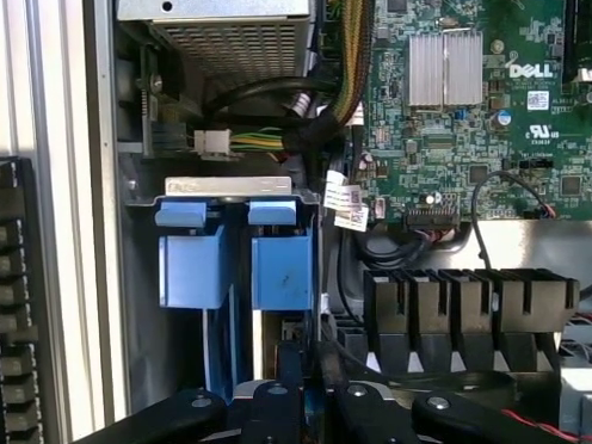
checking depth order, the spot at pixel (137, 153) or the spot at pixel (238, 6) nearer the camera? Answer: the spot at pixel (238, 6)
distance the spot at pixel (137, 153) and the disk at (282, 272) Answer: 2.7 inches
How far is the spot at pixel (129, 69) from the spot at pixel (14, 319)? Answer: 8.7 inches
